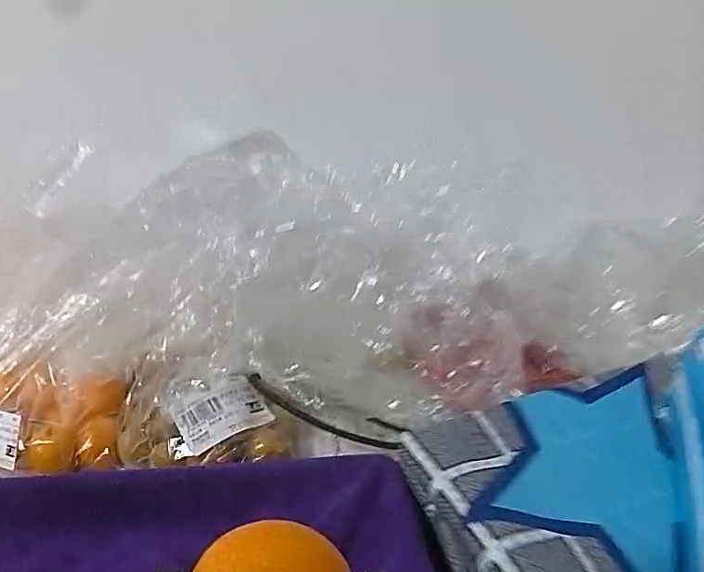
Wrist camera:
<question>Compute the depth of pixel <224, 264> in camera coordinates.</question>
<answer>It's roughly 14.7 in from the lens.</answer>
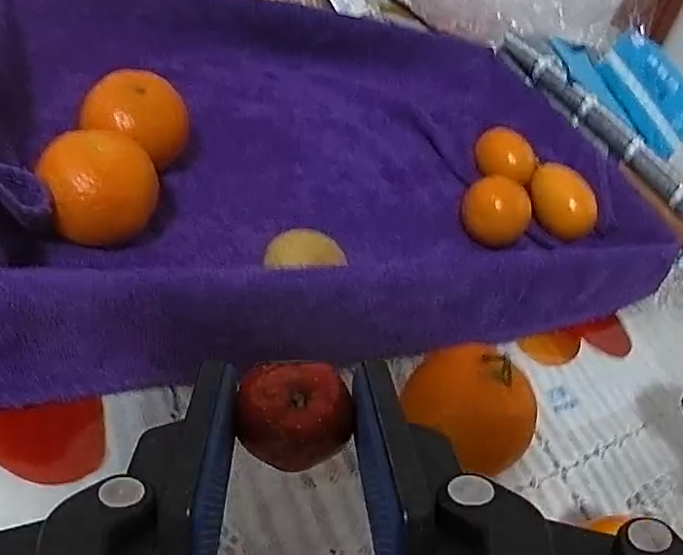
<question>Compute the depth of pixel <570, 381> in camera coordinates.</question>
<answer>It's roughly 9.4 in from the lens.</answer>
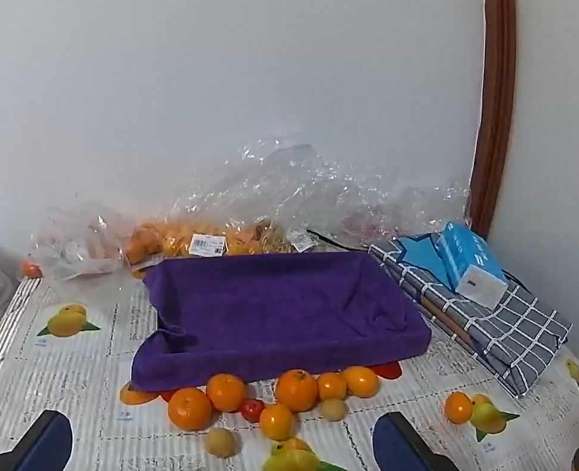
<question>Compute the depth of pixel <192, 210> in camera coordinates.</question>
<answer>It's roughly 24.9 in from the lens.</answer>
